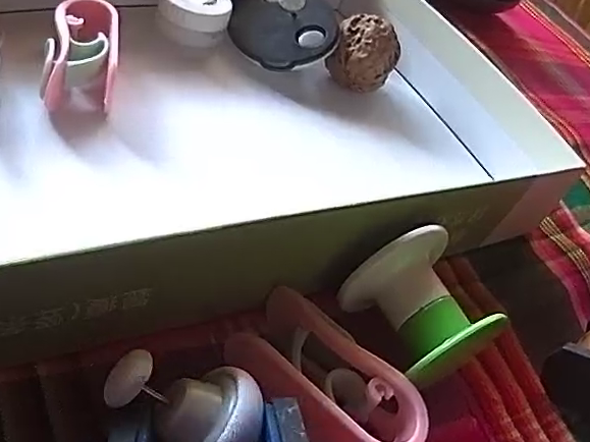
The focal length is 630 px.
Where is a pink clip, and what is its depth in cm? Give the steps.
Position in the image: (84, 53)
Opposite edges: (46, 51), (118, 62)
Apparent size = √((118 - 46)² + (62 - 51)²) = 73 px
Actual size ≈ 2.3 cm
Depth = focal length × actual size / apparent size = 630 × 2.3 / 73 = 19.8 cm
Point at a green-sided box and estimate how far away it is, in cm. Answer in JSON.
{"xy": [43, 324], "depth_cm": 12.2}
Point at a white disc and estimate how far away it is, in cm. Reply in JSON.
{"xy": [192, 8], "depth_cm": 21.0}
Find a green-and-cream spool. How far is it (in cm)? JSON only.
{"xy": [418, 301], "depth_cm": 14.5}
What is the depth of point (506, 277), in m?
0.194
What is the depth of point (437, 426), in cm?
15.0
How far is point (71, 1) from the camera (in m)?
0.196
